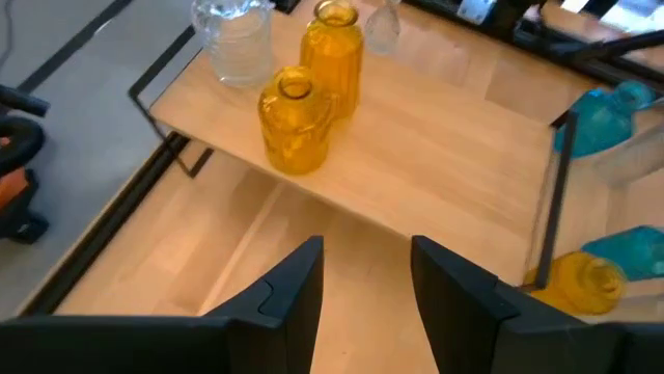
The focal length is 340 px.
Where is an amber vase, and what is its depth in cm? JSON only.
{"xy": [333, 41], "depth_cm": 27.9}
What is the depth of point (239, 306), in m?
0.061
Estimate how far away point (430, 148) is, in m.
0.357
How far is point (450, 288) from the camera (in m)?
0.076
